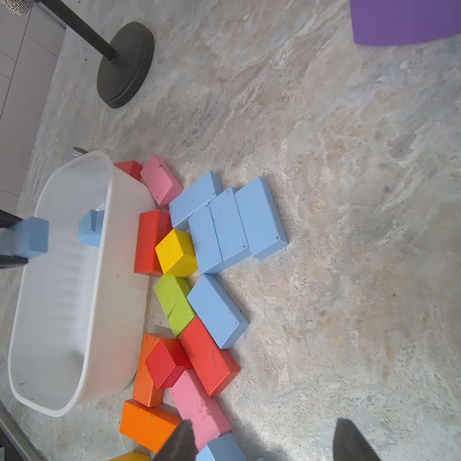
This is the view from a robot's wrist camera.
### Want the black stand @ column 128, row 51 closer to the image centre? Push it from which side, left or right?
left

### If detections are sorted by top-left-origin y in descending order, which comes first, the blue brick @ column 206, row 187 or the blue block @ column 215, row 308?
the blue block

